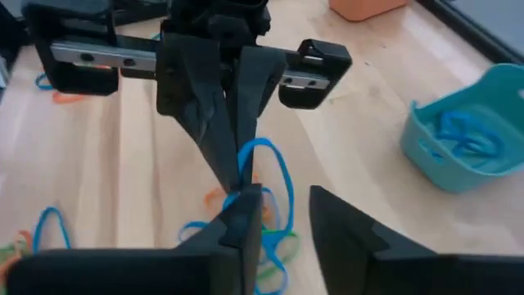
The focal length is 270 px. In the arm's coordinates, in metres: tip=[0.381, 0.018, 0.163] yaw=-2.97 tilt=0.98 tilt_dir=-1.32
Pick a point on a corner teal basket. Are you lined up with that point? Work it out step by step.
Corner teal basket: pixel (490, 99)
Going straight down, the gripper lands at: (295, 271)
Gap right in the image: about 0.252 m
Gap up in the image: about 0.187 m
Image right, in the arm's axes = (cos(yaw), sin(yaw)) = (cos(-2.97), sin(-2.97)) = (-0.985, -0.171)
Image up, in the arm's axes = (-sin(yaw), cos(yaw)) = (0.171, -0.985)
Move = gap right * image right + gap up * image up = 0.252 * (-0.985, -0.171) + 0.187 * (0.171, -0.985) = (-0.216, -0.227) m
Goal = tip + move = (0.381, 0.018) + (-0.216, -0.227) = (0.165, -0.209) m
Distance to move = sqrt((-0.216)^2 + (-0.227)^2) = 0.313 m
Lined up (within 0.02 m)? 0.313 >= 0.02, so no
